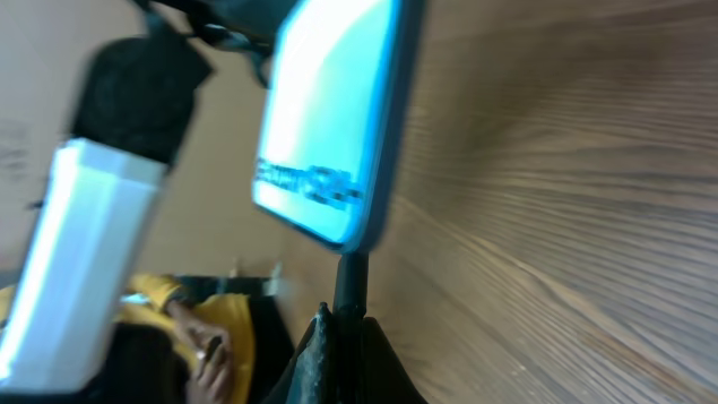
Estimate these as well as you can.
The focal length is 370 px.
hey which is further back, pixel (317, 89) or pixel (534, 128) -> Pixel (534, 128).
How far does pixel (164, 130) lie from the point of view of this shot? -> 246 mm.
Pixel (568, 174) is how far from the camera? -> 301 mm.
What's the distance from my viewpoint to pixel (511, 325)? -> 335 mm.
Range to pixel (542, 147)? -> 325 mm.
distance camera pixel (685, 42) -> 241 mm.
